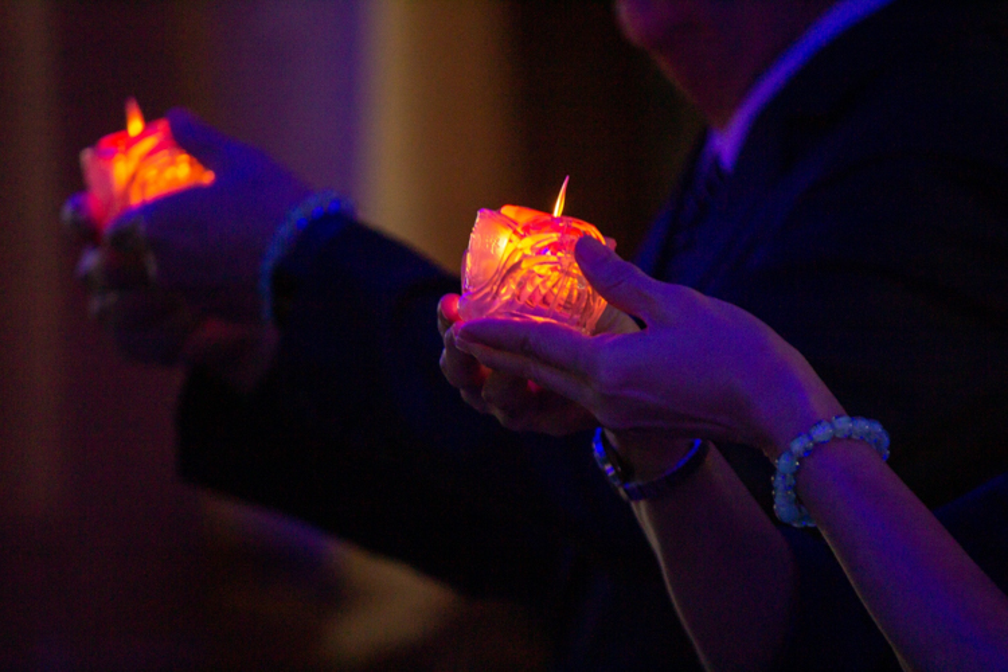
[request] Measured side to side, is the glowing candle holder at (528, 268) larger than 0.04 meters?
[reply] Yes
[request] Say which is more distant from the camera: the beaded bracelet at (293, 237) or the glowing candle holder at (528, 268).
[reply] The beaded bracelet
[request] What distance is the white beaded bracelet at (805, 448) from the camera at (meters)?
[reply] Approximately 0.521 meters
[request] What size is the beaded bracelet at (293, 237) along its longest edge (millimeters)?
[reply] Approximately 81 millimeters
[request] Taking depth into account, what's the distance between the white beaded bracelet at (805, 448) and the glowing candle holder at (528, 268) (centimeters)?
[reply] Approximately 13.8 centimeters
